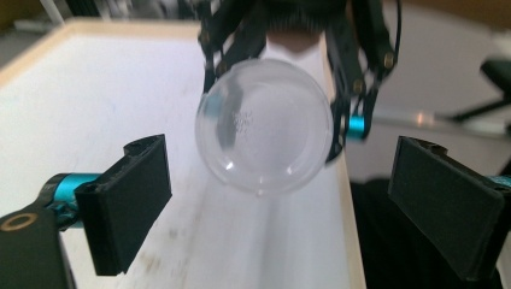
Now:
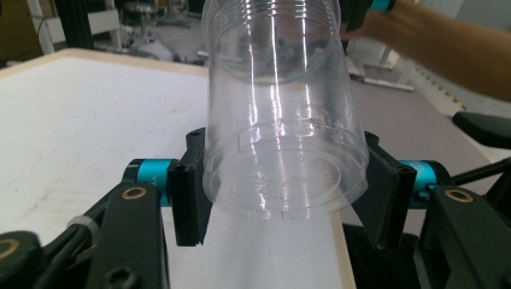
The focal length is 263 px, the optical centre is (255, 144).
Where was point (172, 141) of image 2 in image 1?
[189, 128]
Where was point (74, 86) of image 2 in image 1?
[87, 73]
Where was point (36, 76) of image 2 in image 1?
[51, 66]
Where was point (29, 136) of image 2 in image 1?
[62, 138]
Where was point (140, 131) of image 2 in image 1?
[157, 120]
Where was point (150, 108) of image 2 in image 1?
[162, 92]
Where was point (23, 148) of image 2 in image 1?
[61, 151]
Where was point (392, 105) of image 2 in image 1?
[423, 26]
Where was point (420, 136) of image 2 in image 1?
[452, 62]
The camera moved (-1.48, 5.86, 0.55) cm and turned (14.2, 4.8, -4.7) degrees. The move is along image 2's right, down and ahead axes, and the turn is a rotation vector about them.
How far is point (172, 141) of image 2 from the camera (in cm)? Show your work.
In image 1: (189, 128)
Lens distortion: small
Corrected for the turn = (189, 128) rotated by (-14.2, -4.8, 4.7) degrees = (163, 188)
Parallax in y = 188 − 141 = 47 px
Pixels from centre = 188 − 144 = 44 px
Depth = (focal length × move down − pixels from centre × move ahead) ÷ parallax = (263 × 5.86 − 44 × 0.55) ÷ 47 = (1541.18 − 24.2) ÷ 47 = 1516.98 ÷ 47 = 32.3 cm
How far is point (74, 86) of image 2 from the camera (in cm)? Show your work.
In image 1: (87, 73)
Lens distortion: small
Corrected for the turn = (87, 73) rotated by (-14.2, -4.8, 4.7) degrees = (66, 123)
Parallax in y = 123 − 86 = 37 px
Pixels from centre = 123 − 144 = -21 px
Depth = (focal length × move down − pixels from centre × move ahead) ÷ parallax = (263 × 5.86 − (-21) × 0.55) ÷ 37 = (1541.18 − (-11.55)) ÷ 37 = 1552.73 ÷ 37 = 42.0 cm
